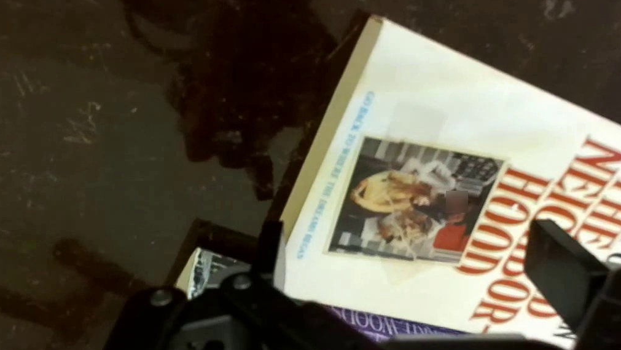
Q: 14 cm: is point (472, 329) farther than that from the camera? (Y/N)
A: Y
